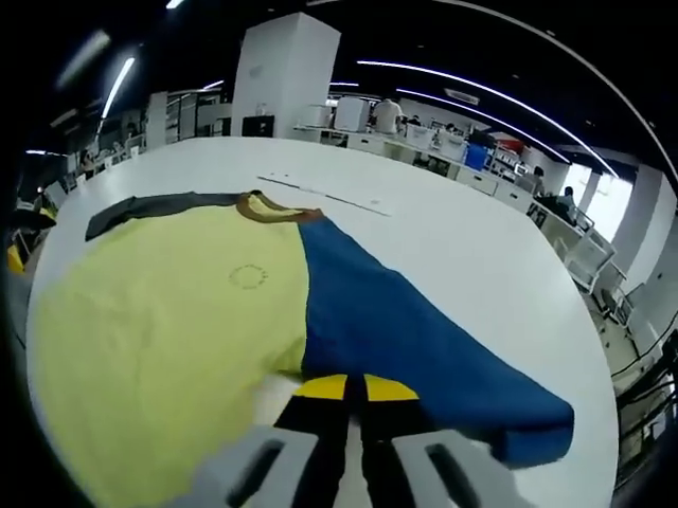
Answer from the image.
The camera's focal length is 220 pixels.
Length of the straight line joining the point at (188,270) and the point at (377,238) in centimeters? It comes to 21.7 cm.
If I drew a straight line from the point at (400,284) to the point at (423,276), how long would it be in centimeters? I get 4.2 cm.
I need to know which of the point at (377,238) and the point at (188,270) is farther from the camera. The more distant is the point at (377,238).
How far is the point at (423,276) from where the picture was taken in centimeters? The point at (423,276) sits about 22.8 cm away.
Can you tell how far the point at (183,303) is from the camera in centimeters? 14.3 cm, roughly.
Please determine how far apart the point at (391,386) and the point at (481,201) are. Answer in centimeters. Just about 64.9 cm.
